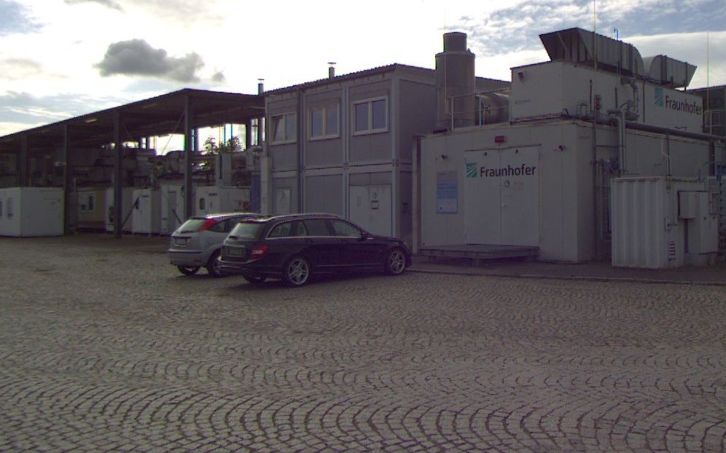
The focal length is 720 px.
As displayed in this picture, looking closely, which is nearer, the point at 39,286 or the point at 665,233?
the point at 39,286

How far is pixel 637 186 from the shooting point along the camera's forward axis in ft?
53.2

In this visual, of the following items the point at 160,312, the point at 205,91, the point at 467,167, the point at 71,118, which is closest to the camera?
the point at 160,312

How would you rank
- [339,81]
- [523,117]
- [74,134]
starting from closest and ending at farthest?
[523,117], [339,81], [74,134]

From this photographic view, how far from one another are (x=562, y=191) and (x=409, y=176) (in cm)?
545

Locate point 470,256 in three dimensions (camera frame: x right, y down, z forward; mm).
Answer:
(2657, 716, 17544)

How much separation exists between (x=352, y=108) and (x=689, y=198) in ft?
37.8

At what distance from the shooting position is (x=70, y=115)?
45.1 m

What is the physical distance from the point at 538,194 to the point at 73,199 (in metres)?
36.8

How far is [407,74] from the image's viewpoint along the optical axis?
22.7 meters

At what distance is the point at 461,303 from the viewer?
11.6 m

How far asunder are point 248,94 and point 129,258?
1526 centimetres

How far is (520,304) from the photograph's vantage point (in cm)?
1140

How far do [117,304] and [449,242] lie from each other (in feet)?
27.7

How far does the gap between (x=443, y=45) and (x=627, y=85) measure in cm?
557

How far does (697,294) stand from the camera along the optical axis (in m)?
12.0

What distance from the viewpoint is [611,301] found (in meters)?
11.5

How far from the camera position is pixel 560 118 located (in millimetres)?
17726

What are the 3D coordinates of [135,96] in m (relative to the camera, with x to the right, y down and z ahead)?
(-11.54, -6.42, 37.59)

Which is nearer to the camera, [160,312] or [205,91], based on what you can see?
[160,312]

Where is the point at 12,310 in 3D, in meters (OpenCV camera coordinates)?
(-5.33, 1.22, 11.57)

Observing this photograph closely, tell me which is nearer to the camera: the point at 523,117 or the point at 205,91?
the point at 523,117

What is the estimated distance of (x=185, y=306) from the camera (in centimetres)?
1188
